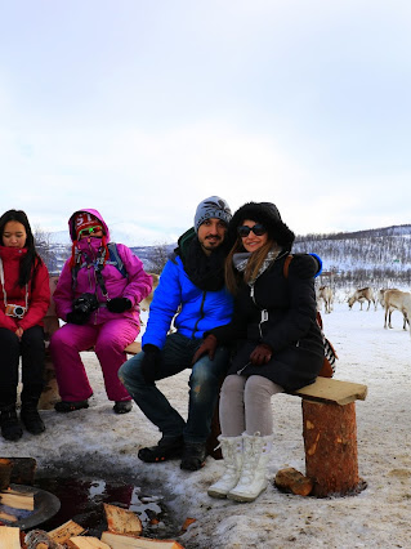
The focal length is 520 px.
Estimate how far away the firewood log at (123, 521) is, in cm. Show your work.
Edges: (105, 518), (142, 524)
Physical size ≈ 18.6 cm
Apparent size = √((142 - 105)² + (524 - 518)²) = 37 px
Distance from the camera = focal length × physical size / apparent size = 520 × 18.6 / 37 = 261.4 cm
